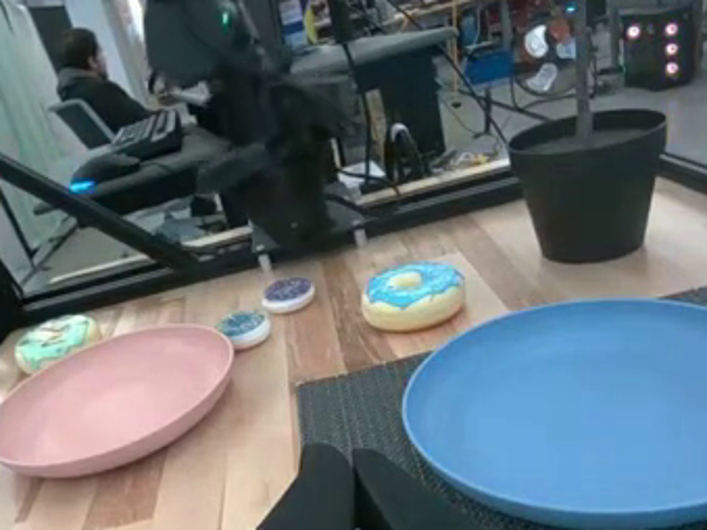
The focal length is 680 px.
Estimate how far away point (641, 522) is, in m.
0.271
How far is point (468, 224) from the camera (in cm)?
70.2
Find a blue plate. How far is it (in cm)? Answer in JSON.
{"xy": [607, 414], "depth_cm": 36.1}
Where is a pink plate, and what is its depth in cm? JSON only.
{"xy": [117, 401], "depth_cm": 53.3}
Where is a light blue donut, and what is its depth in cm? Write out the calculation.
Pixel: (441, 278)
Edges: (370, 298), (454, 267)
Apparent size = √((454 - 370)² + (298 - 267)²) = 90 px
Actual size ≈ 7.2 cm
Depth = focal length × actual size / apparent size = 680 × 7.2 / 90 = 54.4 cm
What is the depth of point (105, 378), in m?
0.567
